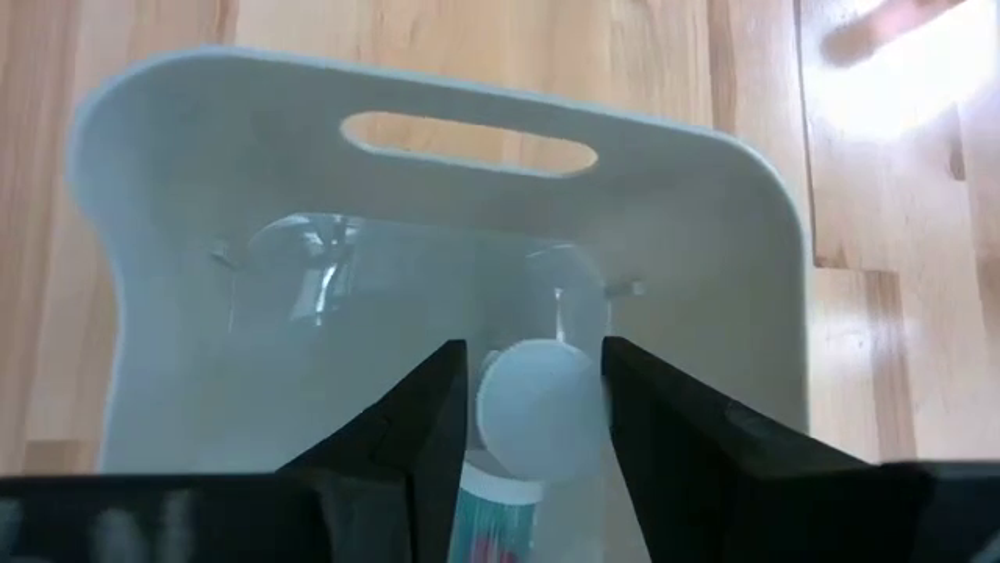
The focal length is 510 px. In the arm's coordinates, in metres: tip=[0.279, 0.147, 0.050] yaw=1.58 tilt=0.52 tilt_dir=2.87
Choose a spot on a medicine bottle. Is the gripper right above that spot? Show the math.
Medicine bottle: pixel (538, 408)
Going straight down, the gripper lands at: (547, 364)
Gap right in the picture: about -0.004 m
Gap up in the picture: about -0.009 m
Picture right, in the arm's axes = (cos(yaw), sin(yaw)) = (cos(1.58), sin(1.58)) = (-0.009, 1.000)
Picture up, in the arm's axes = (-sin(yaw), cos(yaw)) = (-1.000, -0.009)
Move = gap right * picture right + gap up * picture up = -0.004 * (-0.009, 1.000) + (-0.009) * (-1.000, -0.009) = (0.009, -0.004) m
New position = tip + move = (0.279, 0.147) + (0.009, -0.004) = (0.288, 0.143) m
Length of the move = sqrt(0.009^2 + (-0.004)^2) = 0.010 m
Lined up (within 0.02 m)? 0.010 < 0.02, so yes
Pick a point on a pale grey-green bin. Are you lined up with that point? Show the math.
Pale grey-green bin: pixel (188, 172)
Going straight down, the gripper lands at: (547, 364)
Gap right in the picture: about -0.075 m
Gap up in the picture: about 0.039 m
Picture right, in the arm's axes = (cos(yaw), sin(yaw)) = (cos(1.58), sin(1.58)) = (-0.009, 1.000)
Picture up, in the arm's axes = (-sin(yaw), cos(yaw)) = (-1.000, -0.009)
Move = gap right * picture right + gap up * picture up = -0.075 * (-0.009, 1.000) + 0.039 * (-1.000, -0.009) = (-0.038, -0.075) m
New position = tip + move = (0.279, 0.147) + (-0.038, -0.075) = (0.241, 0.072) m
Length of the move = sqrt((-0.038)^2 + (-0.075)^2) = 0.084 m
Lined up (within 0.02 m)? 0.084 >= 0.02, so no
